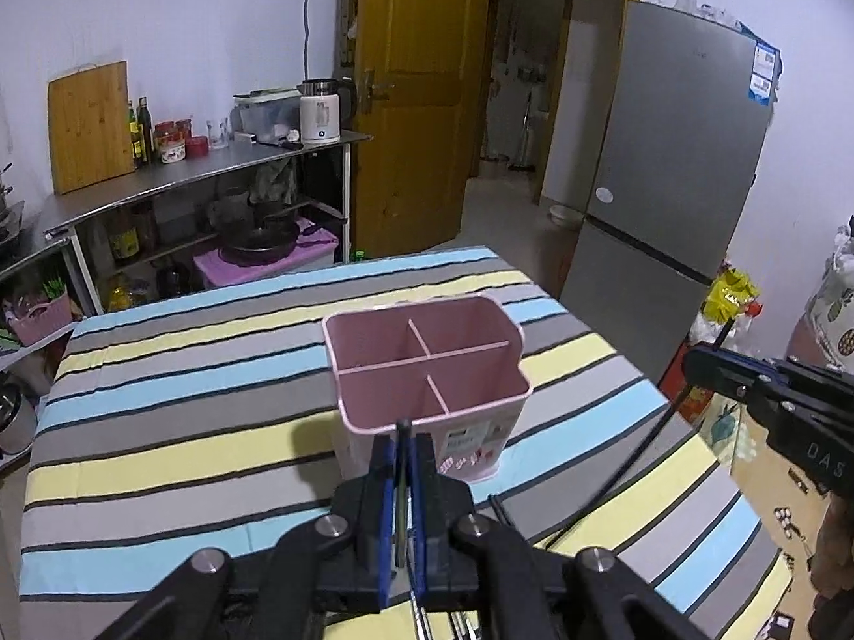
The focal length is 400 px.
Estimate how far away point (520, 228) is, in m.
2.593
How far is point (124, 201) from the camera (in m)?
0.872
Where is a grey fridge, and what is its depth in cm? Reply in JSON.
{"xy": [696, 84], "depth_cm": 69.9}
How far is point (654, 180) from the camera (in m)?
0.947
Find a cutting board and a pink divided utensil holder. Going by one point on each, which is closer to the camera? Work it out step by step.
Cutting board: at (88, 128), depth ≈ 92.4 cm
Pink divided utensil holder: at (432, 363), depth ≈ 30.3 cm
Depths: 30.3 < 92.4
Closer: pink divided utensil holder
